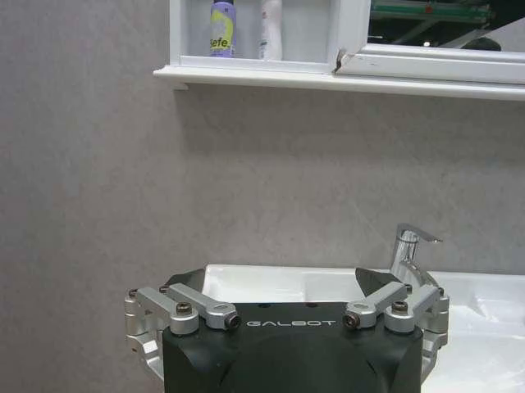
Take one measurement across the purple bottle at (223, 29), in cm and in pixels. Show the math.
Real size ≈ 4.1 cm
Endpoints: (212, 29), (235, 29)
Size in the image = 235 - 212 = 23 px
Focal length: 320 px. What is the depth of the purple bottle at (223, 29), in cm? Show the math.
Distance = focal length × real size / size in the image = 320 × 4.1 / 23 = 57.0 cm
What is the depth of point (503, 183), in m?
0.69
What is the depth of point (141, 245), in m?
0.70
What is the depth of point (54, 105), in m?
0.64
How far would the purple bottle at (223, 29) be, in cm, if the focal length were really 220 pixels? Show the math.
Distance = focal length × real size / size in the image = 220 × 4.1 / 23 = 39.2 cm
